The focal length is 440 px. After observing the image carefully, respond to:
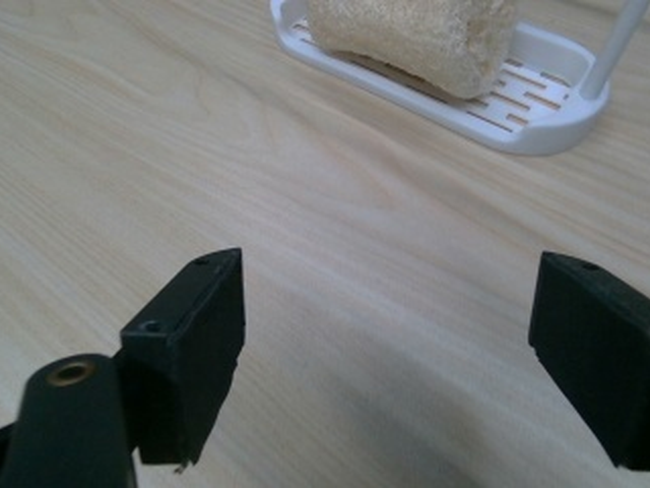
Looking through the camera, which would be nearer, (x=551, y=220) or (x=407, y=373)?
(x=407, y=373)

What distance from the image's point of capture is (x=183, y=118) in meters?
0.20

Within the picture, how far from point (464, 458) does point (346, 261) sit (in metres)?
0.07

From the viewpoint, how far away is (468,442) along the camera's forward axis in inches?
4.88

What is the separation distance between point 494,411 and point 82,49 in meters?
0.26

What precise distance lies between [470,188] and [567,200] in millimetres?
37

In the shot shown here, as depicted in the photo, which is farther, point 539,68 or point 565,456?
point 539,68

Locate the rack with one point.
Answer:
(535, 112)

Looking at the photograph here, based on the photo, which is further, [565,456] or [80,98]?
[80,98]

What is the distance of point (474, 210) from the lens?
0.544 feet

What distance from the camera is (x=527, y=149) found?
17.5 cm

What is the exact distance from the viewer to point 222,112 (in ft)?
0.67

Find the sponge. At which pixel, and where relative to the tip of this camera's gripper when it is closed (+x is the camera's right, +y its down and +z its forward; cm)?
(413, 35), offset (1.9, -8.5, 5.2)

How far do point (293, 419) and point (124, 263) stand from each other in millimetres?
85

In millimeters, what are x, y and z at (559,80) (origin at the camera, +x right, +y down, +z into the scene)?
(109, -76, 199)

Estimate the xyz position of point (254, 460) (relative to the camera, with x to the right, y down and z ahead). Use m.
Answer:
(-0.020, 0.062, 0.126)

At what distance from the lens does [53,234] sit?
174 millimetres

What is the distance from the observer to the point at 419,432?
0.13m

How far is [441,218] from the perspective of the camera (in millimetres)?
165
